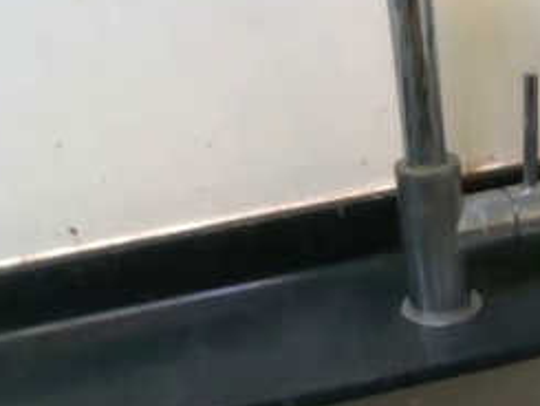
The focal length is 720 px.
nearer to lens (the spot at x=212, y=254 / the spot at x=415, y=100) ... The spot at x=415, y=100
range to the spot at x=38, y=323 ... 385 mm
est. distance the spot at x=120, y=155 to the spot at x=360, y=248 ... 129 mm
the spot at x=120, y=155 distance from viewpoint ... 373 mm
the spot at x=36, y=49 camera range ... 358 mm
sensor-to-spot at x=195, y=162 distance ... 373 mm
